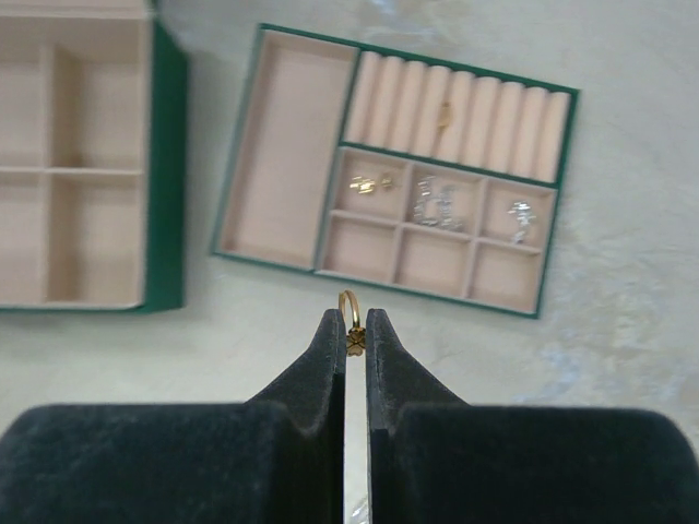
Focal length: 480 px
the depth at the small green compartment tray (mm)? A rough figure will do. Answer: 321 mm
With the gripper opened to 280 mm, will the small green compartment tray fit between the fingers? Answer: Yes
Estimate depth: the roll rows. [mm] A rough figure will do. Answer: 310 mm
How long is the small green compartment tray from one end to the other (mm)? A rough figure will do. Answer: 214 mm
